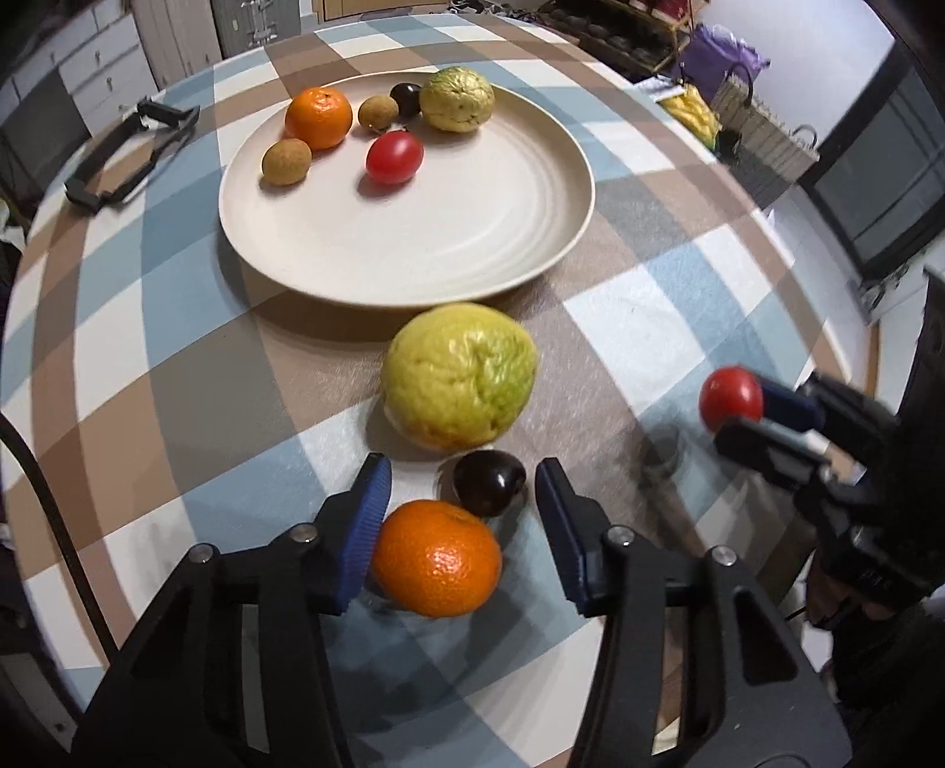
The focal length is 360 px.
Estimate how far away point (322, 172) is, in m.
0.204
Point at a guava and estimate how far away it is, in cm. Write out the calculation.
Position in the image: (459, 375)
Opposite edges: (428, 450), (484, 305)
Apparent size = √((484 − 428)² + (450 − 305)²) = 155 px
Physical size ≈ 5.6 cm
Depth = focal length × physical size ÷ apparent size = 360 × 5.6 ÷ 155 = 13.0 cm
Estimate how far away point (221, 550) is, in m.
0.130
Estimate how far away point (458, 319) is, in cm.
12.5
